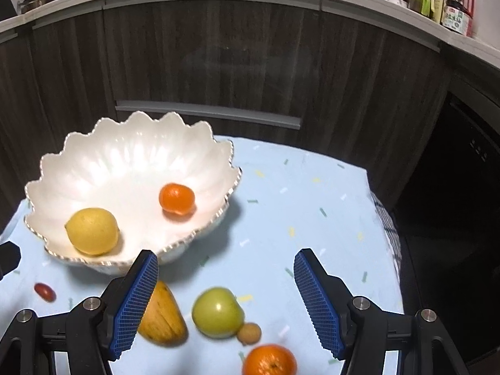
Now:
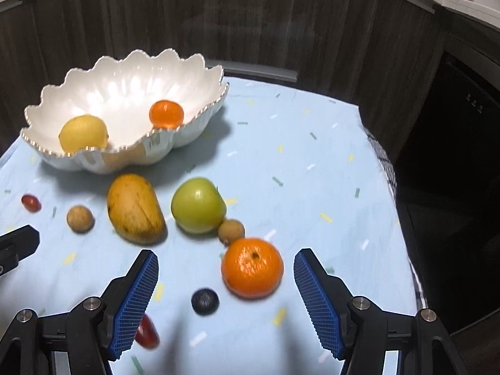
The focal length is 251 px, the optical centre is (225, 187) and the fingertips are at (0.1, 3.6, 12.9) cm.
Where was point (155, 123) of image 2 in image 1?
[165, 208]
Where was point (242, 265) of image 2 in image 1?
[262, 371]
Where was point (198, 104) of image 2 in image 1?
[207, 180]
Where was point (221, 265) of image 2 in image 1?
[242, 369]
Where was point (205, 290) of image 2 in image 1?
out of view
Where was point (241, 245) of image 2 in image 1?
[260, 354]
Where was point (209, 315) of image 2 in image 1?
out of view
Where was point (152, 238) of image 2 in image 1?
[175, 343]
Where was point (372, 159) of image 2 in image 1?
[380, 234]
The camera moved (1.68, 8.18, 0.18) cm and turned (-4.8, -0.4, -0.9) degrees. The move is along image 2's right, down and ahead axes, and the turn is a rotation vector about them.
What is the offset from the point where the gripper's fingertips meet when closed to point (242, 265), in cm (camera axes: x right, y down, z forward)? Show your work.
In image 1: (262, 371)
Lens distortion: too large to triangulate
Depth ≈ 17.0 cm
Right of the camera ≈ 1.2 cm
Down from the camera ≈ 5.5 cm
Offset = (right, down, depth) - fingertips = (1.2, 5.5, 17.0) - (0.1, 3.6, 12.9) = (1.1, 1.9, 4.1) cm
Between the fingers? no
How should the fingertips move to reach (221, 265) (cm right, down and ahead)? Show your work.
In image 1: (242, 369)
Lens distortion: too large to triangulate
Depth ≈ 18.4 cm
Right of the camera ≈ -0.3 cm
Down from the camera ≈ 6.0 cm
Offset = (right, down, depth) - fingertips = (-0.3, 6.0, 18.4) - (0.1, 3.6, 12.9) = (-0.4, 2.4, 5.5) cm
Between the fingers? no
